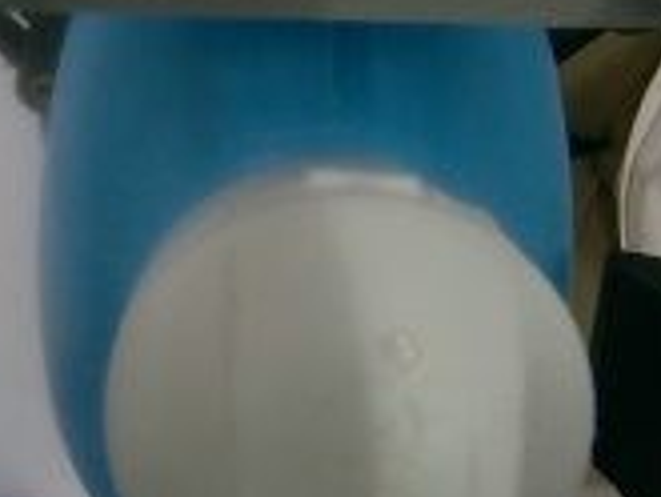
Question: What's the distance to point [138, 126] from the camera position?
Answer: 0.083 meters

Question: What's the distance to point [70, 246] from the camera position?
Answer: 0.087 meters

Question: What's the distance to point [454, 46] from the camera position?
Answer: 0.088 meters

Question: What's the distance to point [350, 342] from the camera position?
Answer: 0.067 meters

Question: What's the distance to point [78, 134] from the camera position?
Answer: 0.088 meters

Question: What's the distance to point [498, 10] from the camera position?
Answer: 0.069 meters

